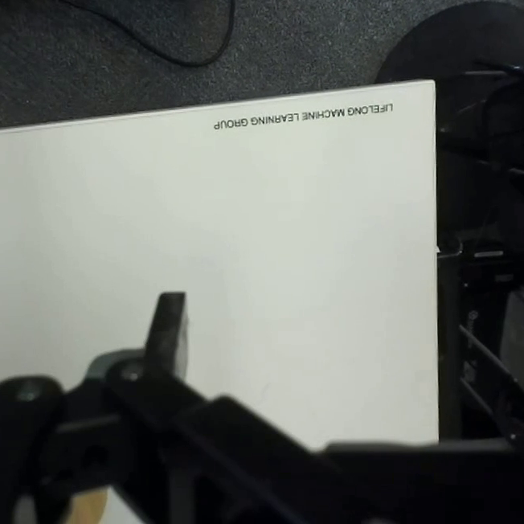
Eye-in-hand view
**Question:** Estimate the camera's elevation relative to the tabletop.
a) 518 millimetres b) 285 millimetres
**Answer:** a

